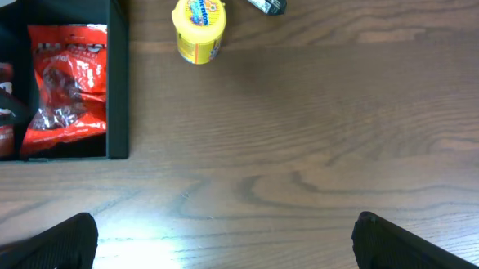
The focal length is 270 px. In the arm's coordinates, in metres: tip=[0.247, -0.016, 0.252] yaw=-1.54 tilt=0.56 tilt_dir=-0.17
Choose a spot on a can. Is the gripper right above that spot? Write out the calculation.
Can: pixel (199, 11)
Going straight down, the gripper lands at: (199, 186)
Offset right in the picture ≈ -0.006 m
Offset up in the picture ≈ 0.187 m
Picture right, in the arm's axes = (cos(yaw), sin(yaw)) = (cos(-1.54), sin(-1.54)) = (0.031, -1.000)
Picture up, in the arm's axes = (-sin(yaw), cos(yaw)) = (1.000, 0.031)
Move = offset right · picture right + offset up · picture up = -0.006 · (0.031, -1.000) + 0.187 · (1.000, 0.031) = (0.187, 0.012) m
Goal = tip + move = (0.247, -0.016) + (0.187, 0.012) = (0.434, -0.004) m
Length of the move = √(0.187² + 0.012²) = 0.187 m
Lined up (within 0.02 m)? 0.187 ≥ 0.02, so no
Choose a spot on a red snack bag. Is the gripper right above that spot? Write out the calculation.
Red snack bag: pixel (68, 47)
Going straight down, the gripper lands at: (199, 186)
Offset right in the picture ≈ -0.158 m
Offset up in the picture ≈ 0.165 m
Picture right, in the arm's axes = (cos(yaw), sin(yaw)) = (cos(-1.54), sin(-1.54)) = (0.031, -1.000)
Picture up, in the arm's axes = (-sin(yaw), cos(yaw)) = (1.000, 0.031)
Move = offset right · picture right + offset up · picture up = -0.158 · (0.031, -1.000) + 0.165 · (1.000, 0.031) = (0.160, 0.163) m
Goal = tip + move = (0.247, -0.016) + (0.160, 0.163) = (0.407, 0.147) m
Length of the move = √(0.160² + 0.163²) = 0.228 m
Lined up (within 0.02 m)? 0.228 ≥ 0.02, so no
